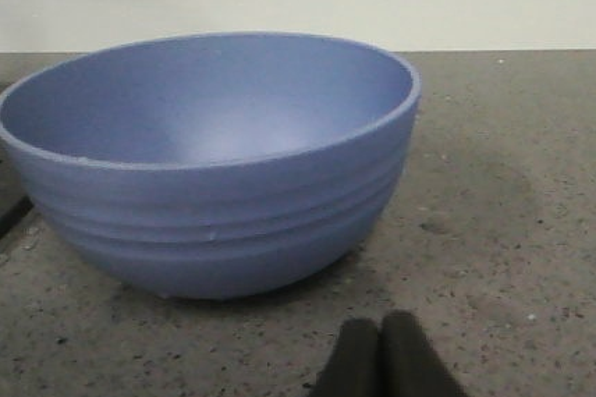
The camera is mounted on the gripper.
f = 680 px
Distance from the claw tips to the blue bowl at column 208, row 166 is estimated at 9.0 centimetres.
